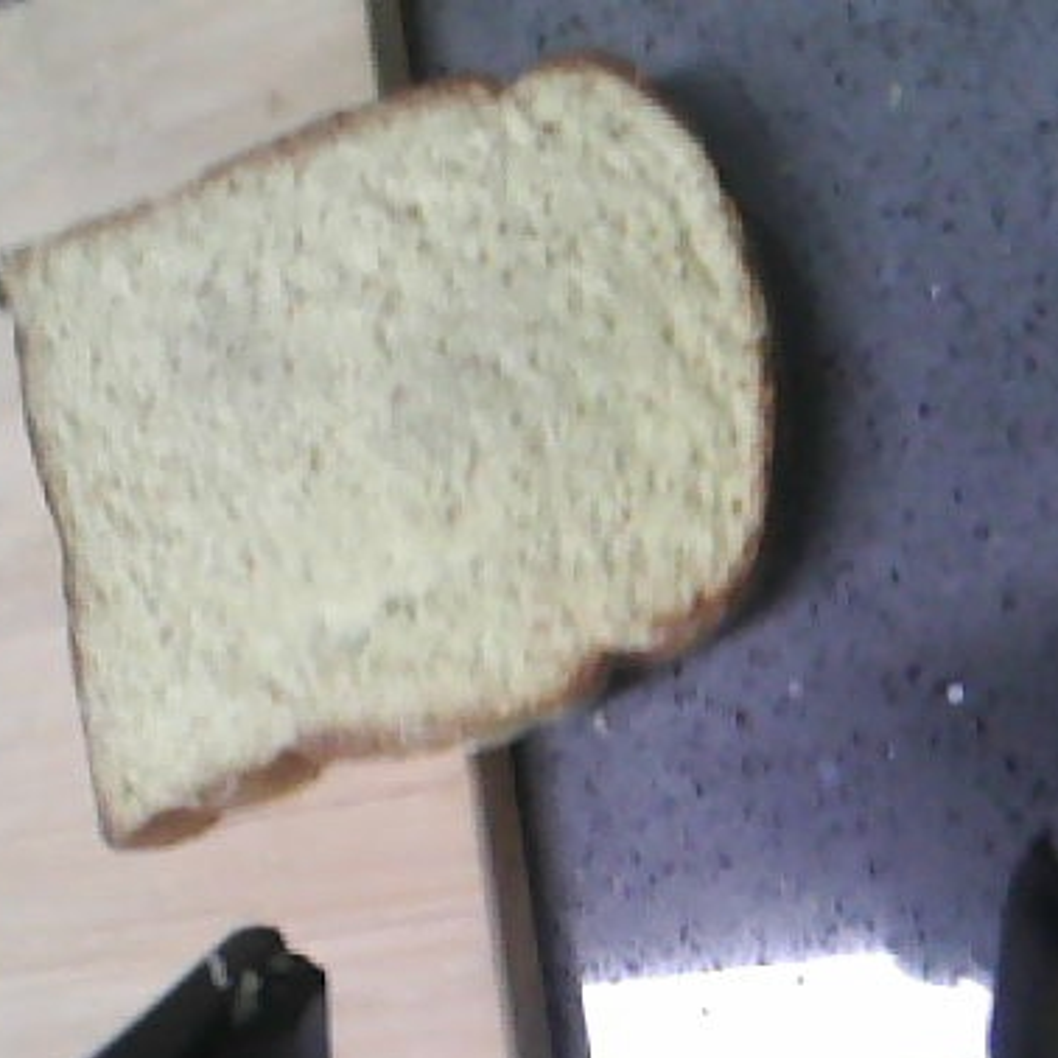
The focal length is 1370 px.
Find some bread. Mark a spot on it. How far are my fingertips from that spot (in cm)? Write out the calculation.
Where the fingertips would meet: pixel (656, 1017), depth ≈ 11.7 cm
Bread: pixel (401, 404), depth ≈ 24.6 cm
Forward = object depth - fingertip depth = 24.6 - 11.7 = 12.9 cm
Right of the fingertips ≈ -4.2 cm
Down from the fingertips ≈ -7.4 cm
Total distance = √(forward² + right² + down²) = √(12.9² + (-4.2)² + (-7.4)²) = 15.5 cm
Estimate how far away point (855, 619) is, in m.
0.25
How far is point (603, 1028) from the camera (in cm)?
25.8
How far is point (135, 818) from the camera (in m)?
0.26
